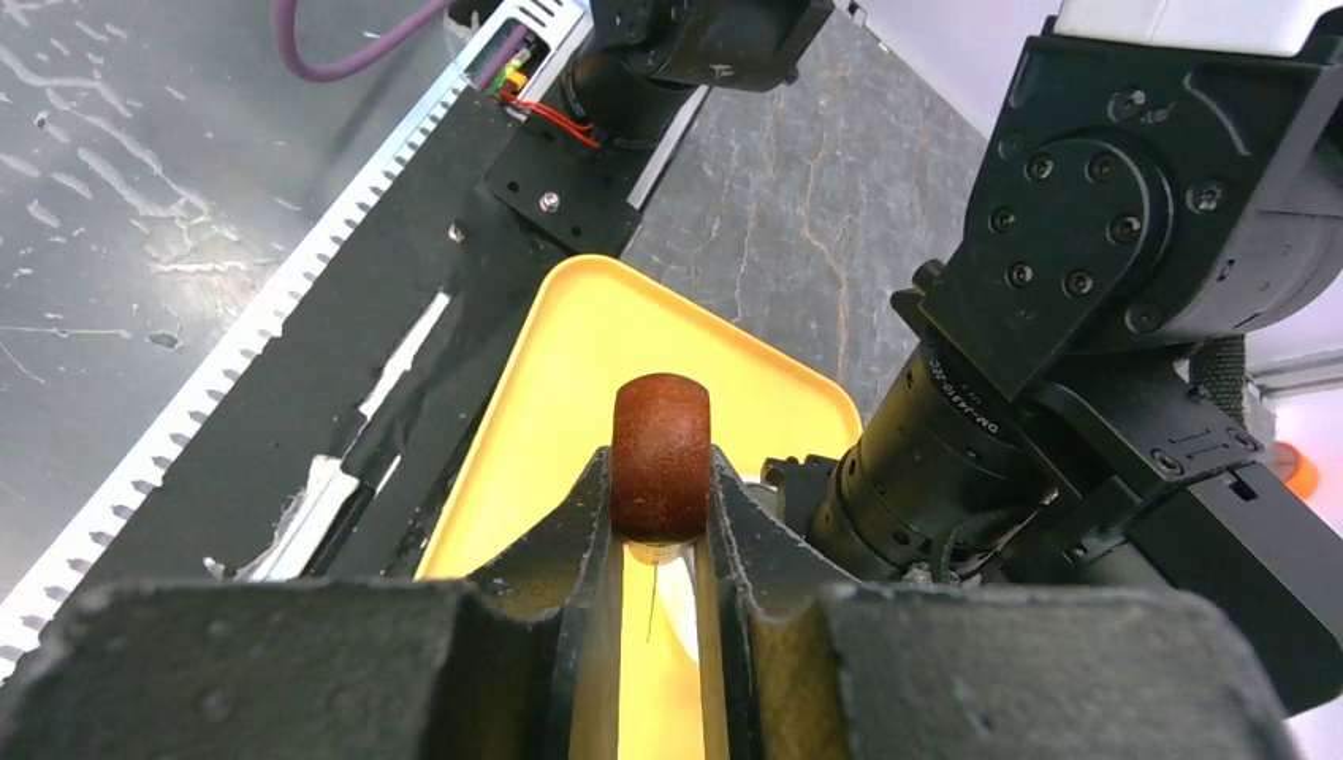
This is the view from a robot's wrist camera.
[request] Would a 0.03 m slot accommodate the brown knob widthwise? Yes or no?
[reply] yes
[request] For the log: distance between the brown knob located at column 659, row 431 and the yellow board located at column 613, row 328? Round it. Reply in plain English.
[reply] Best guess: 0.27 m.
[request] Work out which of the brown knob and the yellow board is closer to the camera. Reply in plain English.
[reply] It looks like the brown knob is nearer.
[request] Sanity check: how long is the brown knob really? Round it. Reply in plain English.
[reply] 0.03 m end to end.
